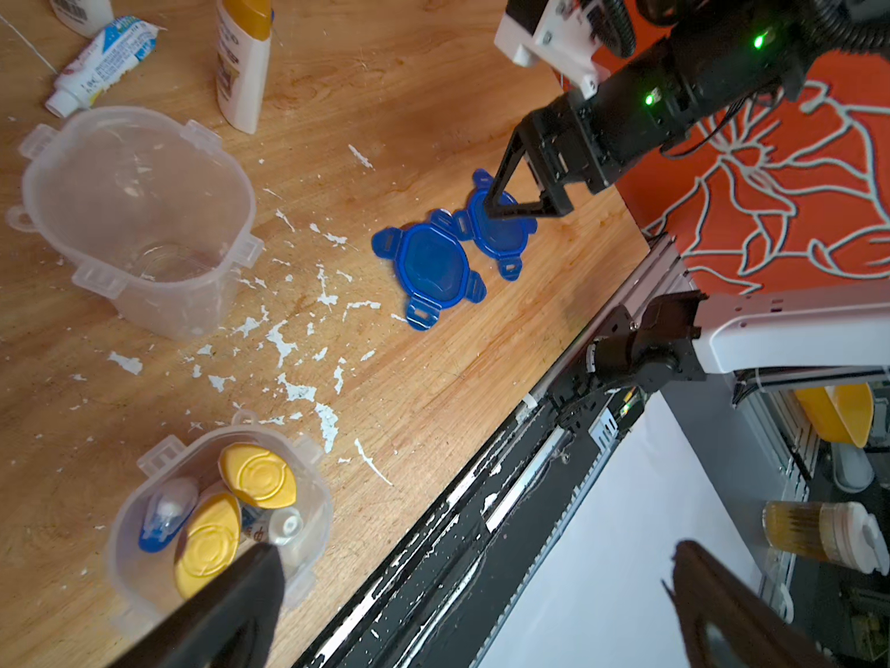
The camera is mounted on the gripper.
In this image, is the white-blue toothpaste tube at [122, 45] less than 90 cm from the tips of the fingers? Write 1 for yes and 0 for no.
1

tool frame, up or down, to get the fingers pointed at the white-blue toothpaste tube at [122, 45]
up

